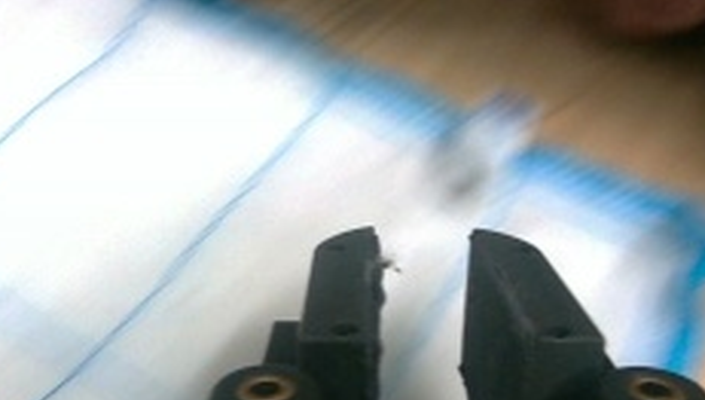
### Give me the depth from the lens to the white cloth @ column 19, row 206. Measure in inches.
5.5 inches

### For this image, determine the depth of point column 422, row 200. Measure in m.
0.156 meters

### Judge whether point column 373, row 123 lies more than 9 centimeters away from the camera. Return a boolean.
true

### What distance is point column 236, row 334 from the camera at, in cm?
12.9 centimeters

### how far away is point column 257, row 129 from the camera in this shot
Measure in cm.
16.0 centimeters

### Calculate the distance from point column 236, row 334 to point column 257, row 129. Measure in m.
0.053 meters

